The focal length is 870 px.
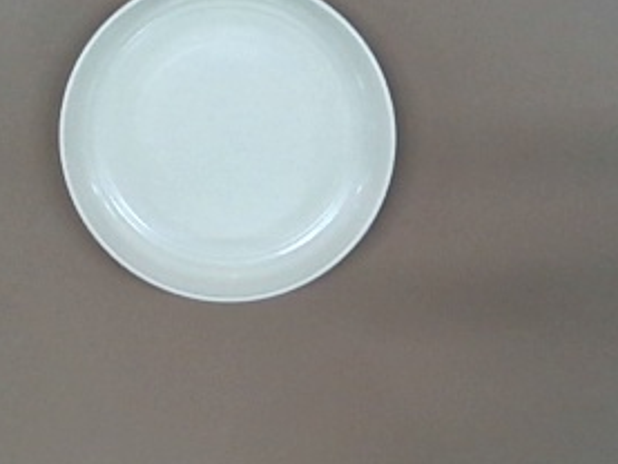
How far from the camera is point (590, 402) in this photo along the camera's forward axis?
600 mm

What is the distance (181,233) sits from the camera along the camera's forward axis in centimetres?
54.3

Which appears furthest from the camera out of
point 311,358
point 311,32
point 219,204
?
point 311,358

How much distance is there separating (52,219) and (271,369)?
17.4 centimetres

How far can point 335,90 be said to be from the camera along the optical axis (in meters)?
0.52

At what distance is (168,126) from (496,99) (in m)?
0.20

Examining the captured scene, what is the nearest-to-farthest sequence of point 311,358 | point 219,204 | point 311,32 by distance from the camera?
point 311,32 < point 219,204 < point 311,358

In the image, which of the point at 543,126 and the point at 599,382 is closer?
the point at 543,126

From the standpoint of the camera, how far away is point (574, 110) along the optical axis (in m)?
0.54

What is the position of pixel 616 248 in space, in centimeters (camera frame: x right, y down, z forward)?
(19.8, 1.1, 56.7)

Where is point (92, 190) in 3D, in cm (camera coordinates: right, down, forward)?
(-13.2, -2.5, 52.0)

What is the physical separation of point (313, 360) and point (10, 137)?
0.24 m

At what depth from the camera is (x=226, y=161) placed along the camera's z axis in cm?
53.2

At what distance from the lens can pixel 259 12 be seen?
1.643 ft

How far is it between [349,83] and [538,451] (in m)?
0.29

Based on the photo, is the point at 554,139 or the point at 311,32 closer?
the point at 311,32

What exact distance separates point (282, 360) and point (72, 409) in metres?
0.15

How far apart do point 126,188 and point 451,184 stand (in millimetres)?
203

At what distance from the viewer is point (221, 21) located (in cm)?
50.4

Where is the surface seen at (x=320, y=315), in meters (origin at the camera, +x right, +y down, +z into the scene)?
(0.007, 0.055, 0.570)

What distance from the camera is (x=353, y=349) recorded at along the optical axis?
57.8 centimetres

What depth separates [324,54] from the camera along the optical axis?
20.11 inches

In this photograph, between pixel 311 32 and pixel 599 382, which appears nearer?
pixel 311 32
